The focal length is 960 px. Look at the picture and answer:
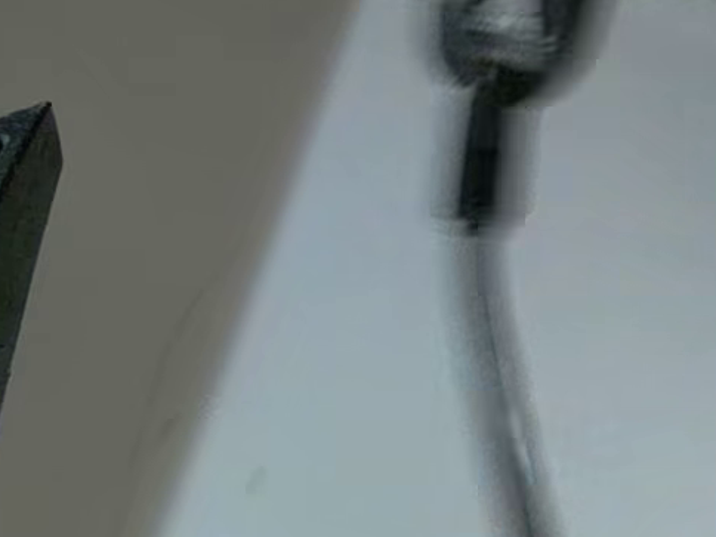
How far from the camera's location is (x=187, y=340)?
454 millimetres

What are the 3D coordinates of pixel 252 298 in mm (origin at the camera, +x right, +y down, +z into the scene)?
(-51, 14, 472)

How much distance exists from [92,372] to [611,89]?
1.173ft

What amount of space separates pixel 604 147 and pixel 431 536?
0.256m

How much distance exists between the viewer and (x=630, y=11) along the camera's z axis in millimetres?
622

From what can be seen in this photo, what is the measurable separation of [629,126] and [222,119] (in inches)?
10.06

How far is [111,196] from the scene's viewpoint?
46.3cm

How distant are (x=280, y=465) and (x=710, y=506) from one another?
231 mm

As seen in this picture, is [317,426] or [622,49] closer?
[317,426]

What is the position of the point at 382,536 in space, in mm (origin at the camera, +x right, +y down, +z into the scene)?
(12, 123, 455)

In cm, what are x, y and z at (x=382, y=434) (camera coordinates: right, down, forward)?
(1.2, 7.9, 47.1)

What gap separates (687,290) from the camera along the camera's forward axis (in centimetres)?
55.9

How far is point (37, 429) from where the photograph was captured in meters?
0.420

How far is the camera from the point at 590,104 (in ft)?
1.919

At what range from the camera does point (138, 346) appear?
1.464ft

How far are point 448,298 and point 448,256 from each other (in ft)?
0.077

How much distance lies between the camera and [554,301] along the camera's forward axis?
0.528 meters

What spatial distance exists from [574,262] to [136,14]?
0.905 feet

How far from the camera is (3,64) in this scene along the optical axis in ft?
1.508
